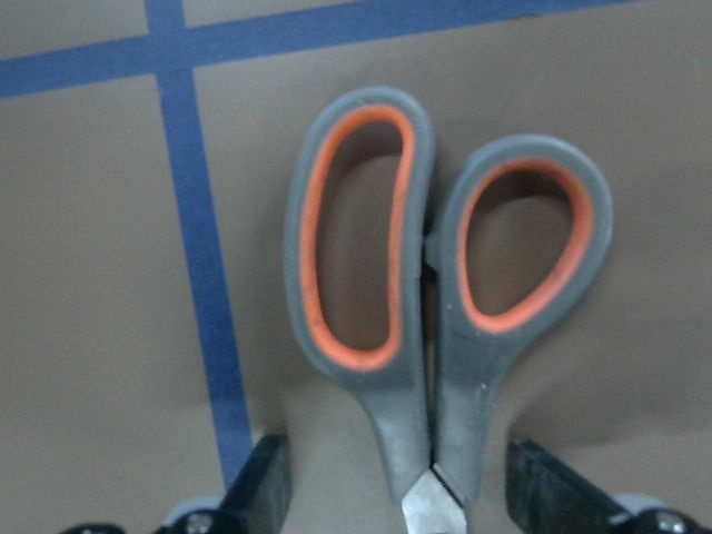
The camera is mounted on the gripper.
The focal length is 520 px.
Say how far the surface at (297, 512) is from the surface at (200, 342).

I'd say 5.5 cm.

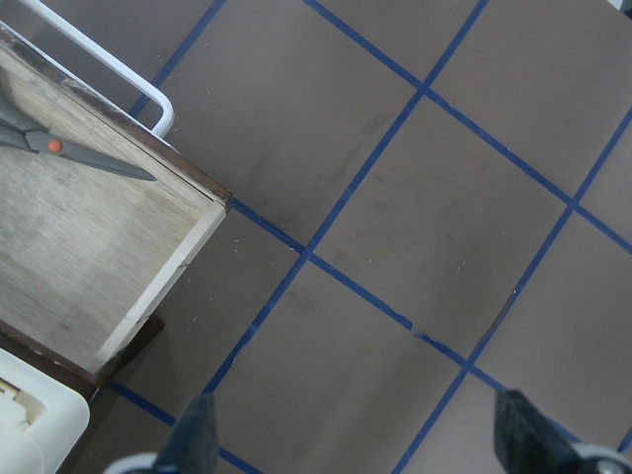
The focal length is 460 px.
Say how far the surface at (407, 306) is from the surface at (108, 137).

I'd say 36.4 cm.

